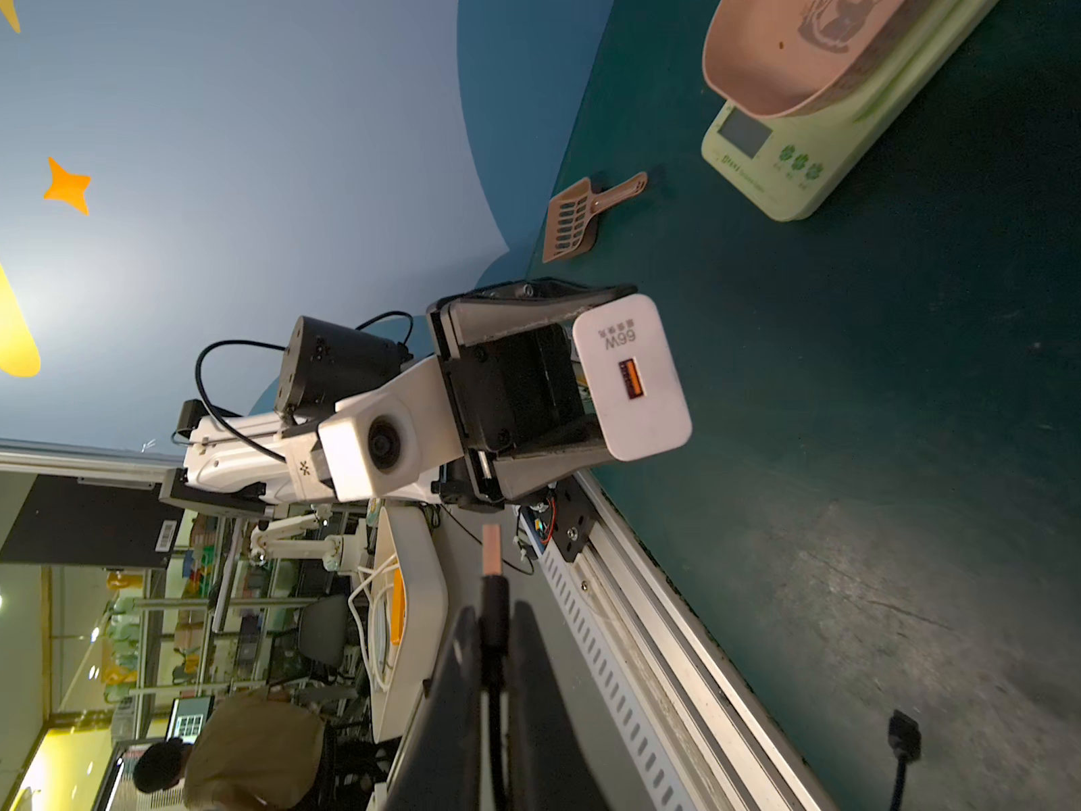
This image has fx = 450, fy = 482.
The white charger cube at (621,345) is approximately 2.6 centimeters in width.
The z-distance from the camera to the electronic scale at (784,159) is 32.8 centimeters.
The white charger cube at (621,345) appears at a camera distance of 14.0 centimeters.
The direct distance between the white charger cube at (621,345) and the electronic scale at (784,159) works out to 29.1 centimeters.
